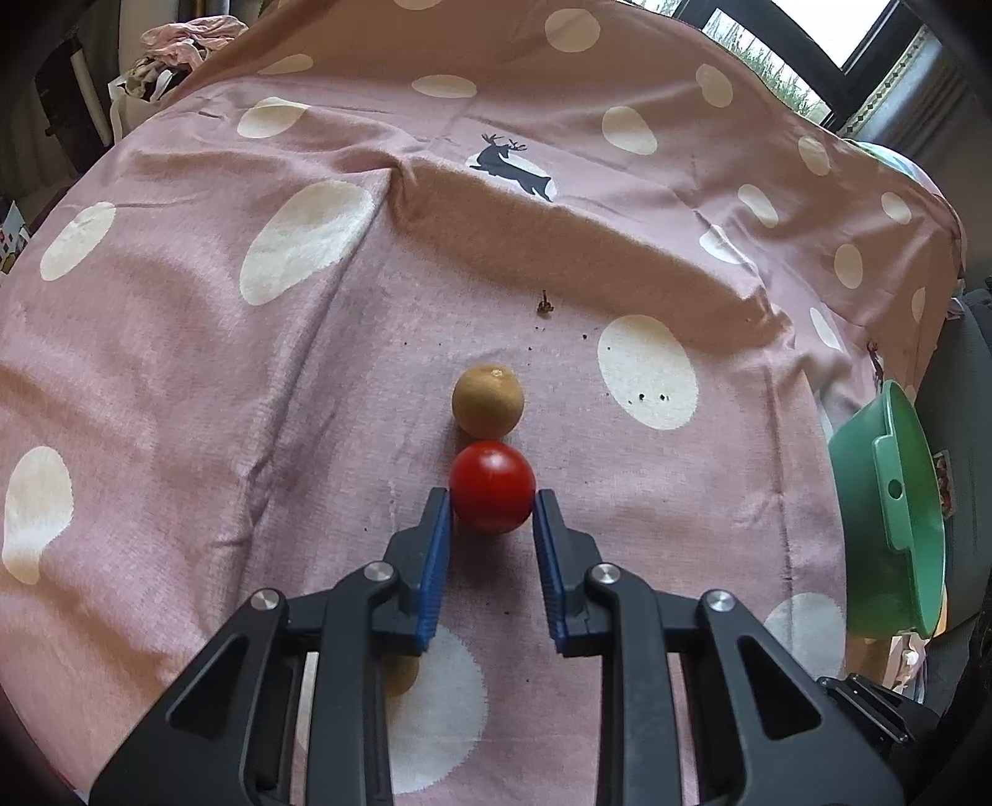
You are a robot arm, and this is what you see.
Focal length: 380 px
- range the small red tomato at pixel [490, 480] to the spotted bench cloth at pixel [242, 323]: 11 centimeters
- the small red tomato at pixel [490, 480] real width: 3 centimeters
